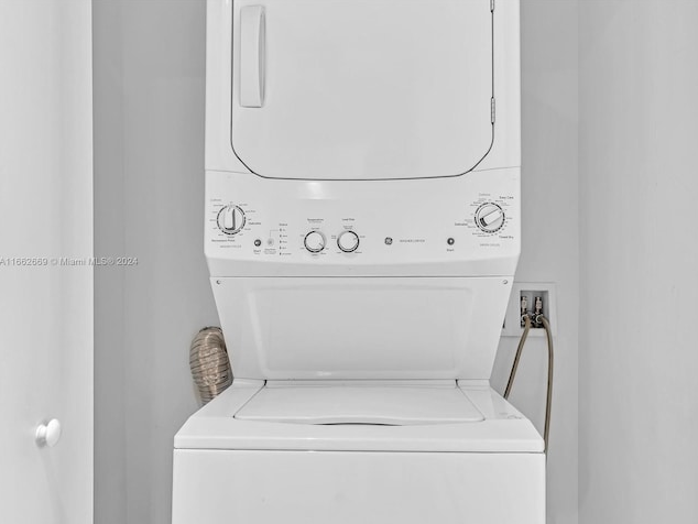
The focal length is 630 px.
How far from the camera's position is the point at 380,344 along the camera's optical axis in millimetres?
1303

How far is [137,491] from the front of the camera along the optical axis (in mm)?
1586

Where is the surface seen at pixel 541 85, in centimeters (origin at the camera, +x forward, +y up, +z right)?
(155, 43, 47)

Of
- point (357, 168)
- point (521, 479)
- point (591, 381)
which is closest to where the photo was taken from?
point (521, 479)

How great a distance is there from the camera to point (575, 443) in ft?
5.07

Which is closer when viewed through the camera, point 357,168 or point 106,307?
point 357,168

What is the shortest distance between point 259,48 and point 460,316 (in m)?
0.66

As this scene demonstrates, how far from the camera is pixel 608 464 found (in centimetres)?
135

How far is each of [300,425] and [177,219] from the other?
2.60 feet

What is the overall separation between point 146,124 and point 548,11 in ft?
3.38

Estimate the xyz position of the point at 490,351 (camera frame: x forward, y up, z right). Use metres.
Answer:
(1.30, -0.18, 0.29)

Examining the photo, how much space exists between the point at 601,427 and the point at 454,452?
2.06ft

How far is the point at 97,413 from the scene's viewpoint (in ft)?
5.08

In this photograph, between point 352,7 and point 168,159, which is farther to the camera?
point 168,159

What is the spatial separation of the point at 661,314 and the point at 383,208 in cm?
53

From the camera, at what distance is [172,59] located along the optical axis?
1586 millimetres

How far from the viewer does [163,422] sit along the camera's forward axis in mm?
1592

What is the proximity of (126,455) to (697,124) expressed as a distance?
4.71 ft

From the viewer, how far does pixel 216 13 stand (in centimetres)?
123

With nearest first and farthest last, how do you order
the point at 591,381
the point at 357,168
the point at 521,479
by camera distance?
the point at 521,479
the point at 357,168
the point at 591,381

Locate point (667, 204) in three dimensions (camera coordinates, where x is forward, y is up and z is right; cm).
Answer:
(107, 10, 54)

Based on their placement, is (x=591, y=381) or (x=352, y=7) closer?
(x=352, y=7)

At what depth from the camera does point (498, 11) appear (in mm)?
1214
